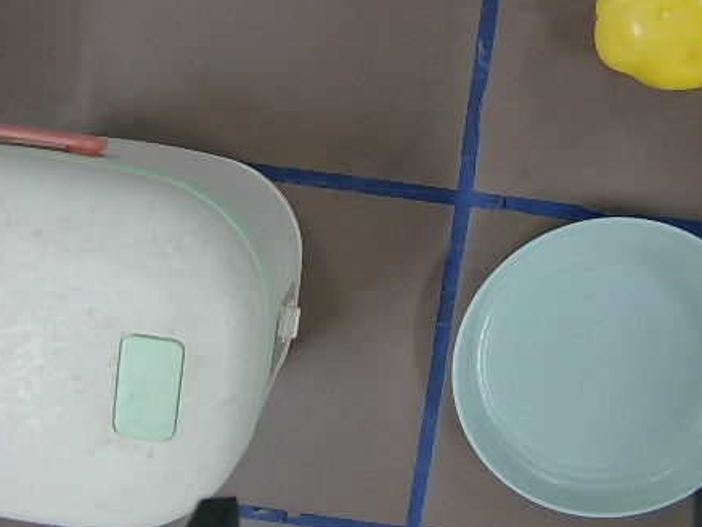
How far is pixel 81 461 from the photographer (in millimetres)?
331

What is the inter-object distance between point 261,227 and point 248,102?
5.20 inches

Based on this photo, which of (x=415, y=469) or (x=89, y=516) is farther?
(x=415, y=469)

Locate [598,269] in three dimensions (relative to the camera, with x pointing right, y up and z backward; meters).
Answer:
(0.157, -0.004, -0.463)

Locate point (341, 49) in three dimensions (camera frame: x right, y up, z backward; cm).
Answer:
(-0.6, 13.3, -45.8)

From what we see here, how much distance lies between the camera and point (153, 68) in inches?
18.62

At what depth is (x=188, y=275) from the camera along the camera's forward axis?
1.018 feet

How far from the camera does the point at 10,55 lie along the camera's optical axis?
48.0cm

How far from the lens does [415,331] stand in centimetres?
49.6

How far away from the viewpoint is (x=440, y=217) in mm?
476

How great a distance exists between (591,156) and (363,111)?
5.79 inches

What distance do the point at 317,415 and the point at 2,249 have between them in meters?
0.259

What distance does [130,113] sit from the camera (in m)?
0.481

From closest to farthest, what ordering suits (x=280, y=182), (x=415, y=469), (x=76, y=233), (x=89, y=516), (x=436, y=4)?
(x=76, y=233) → (x=89, y=516) → (x=436, y=4) → (x=280, y=182) → (x=415, y=469)

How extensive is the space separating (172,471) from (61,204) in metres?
0.122

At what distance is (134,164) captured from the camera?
34.7 cm

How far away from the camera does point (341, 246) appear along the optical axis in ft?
1.598

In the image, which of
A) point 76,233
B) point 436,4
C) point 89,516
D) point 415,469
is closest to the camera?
point 76,233

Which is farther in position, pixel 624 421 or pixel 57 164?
pixel 624 421

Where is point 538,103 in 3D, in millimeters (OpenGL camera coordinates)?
(117, 100, -453)

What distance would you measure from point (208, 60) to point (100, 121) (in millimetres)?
80

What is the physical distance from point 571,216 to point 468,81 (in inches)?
4.28

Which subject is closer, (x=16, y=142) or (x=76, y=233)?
(x=76, y=233)
